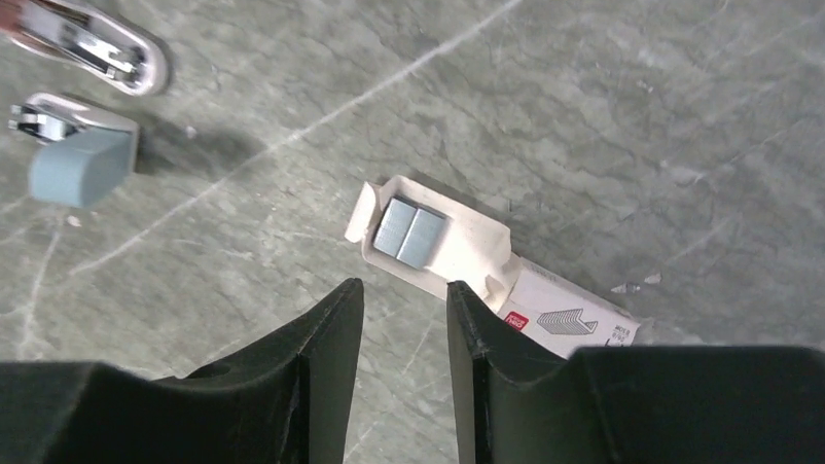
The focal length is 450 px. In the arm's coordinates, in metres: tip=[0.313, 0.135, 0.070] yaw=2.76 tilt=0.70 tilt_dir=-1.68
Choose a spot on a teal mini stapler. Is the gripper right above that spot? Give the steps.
Teal mini stapler: pixel (87, 137)
Where the gripper would land: (437, 250)
Error right in the image ≈ -0.140 m
Error up in the image ≈ 0.051 m
Image right, in the arm's axes = (cos(yaw), sin(yaw)) = (cos(2.76), sin(2.76)) = (-0.928, 0.372)
Image up, in the arm's axes = (-sin(yaw), cos(yaw)) = (-0.372, -0.928)
Move = error right × image right + error up × image up = -0.140 × (-0.928, 0.372) + 0.051 × (-0.372, -0.928) = (0.111, -0.099) m
New position = tip + move = (0.313, 0.135) + (0.111, -0.099) = (0.424, 0.036) m
Length of the move = √(0.111² + (-0.099)²) = 0.149 m
Lined up (within 0.02 m)? 0.149 ≥ 0.02, so no
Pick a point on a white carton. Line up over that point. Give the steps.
White carton: pixel (545, 307)
Where the gripper would land: (437, 250)
Error right in the image ≈ 0.048 m
Error up in the image ≈ -0.016 m
Image right, in the arm's axes = (cos(yaw), sin(yaw)) = (cos(2.76), sin(2.76)) = (-0.928, 0.372)
Image up, in the arm's axes = (-sin(yaw), cos(yaw)) = (-0.372, -0.928)
Move = error right × image right + error up × image up = 0.048 × (-0.928, 0.372) + (-0.016) × (-0.372, -0.928) = (-0.039, 0.033) m
New position = tip + move = (0.313, 0.135) + (-0.039, 0.033) = (0.274, 0.168) m
Length of the move = √((-0.039)² + 0.033²) = 0.051 m
Lined up before the move (within 0.02 m)? 0.051 ≥ 0.02, so no
